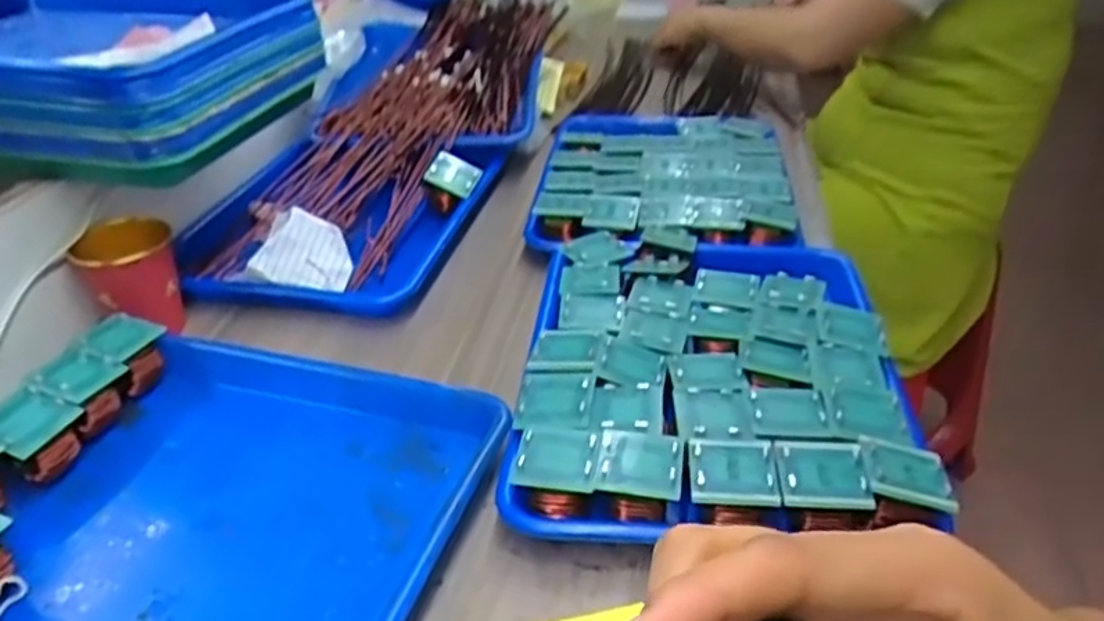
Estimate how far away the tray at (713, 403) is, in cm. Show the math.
Edge pixels: (496, 504), (951, 483)
Physical size ~ 31.5 cm
Apparent size = sqrt((951 - 496)**2 + (504 - 483)**2) = 455 px
Focal length ~ 820 px
Depth = focal length * physical size / apparent size = 820 * 31.5 / 455 = 56.8 cm
